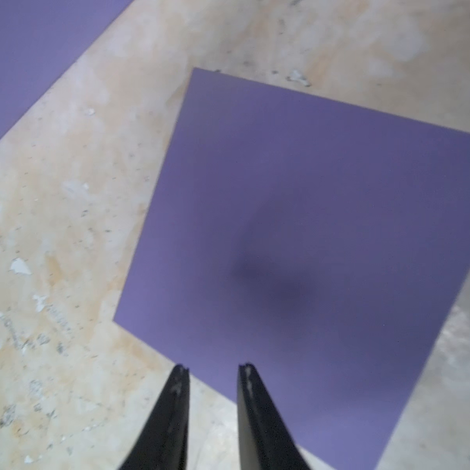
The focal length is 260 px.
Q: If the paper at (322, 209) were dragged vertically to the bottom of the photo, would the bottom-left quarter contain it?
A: no
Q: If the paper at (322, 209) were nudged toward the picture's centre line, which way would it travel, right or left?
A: left
